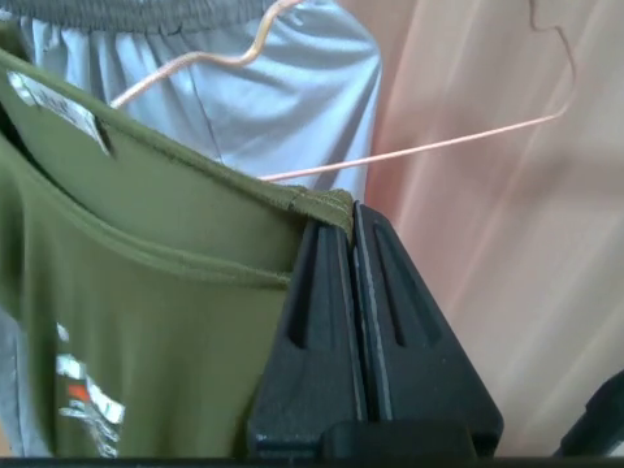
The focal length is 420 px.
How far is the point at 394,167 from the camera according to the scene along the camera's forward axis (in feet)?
1.806

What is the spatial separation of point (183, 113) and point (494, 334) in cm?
50.2

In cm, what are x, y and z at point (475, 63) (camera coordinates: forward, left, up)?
(44.9, -17.6, 18.5)

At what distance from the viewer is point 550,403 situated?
58.8 centimetres

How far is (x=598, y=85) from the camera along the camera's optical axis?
16.07 inches

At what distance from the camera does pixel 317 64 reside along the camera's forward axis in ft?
1.676

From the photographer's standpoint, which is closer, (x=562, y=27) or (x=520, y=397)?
(x=562, y=27)

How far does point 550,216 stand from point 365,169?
9.17 inches

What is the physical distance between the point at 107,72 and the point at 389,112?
31.3 centimetres

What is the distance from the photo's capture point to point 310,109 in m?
0.540

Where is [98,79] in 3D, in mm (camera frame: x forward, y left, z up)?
(390, 199, 144)

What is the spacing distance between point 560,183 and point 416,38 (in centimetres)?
22.9

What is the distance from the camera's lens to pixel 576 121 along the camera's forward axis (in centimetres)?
43.1

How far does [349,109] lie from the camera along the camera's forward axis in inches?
20.86

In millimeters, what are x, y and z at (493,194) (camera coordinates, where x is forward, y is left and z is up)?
(503, -219, 48)

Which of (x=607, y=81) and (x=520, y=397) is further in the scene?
(x=520, y=397)

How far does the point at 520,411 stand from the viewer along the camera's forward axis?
0.615 meters

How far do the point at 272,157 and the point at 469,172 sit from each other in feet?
0.829

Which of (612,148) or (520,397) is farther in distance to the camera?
(520,397)

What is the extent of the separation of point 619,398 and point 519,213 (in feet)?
0.902

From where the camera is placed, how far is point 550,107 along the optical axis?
0.436m
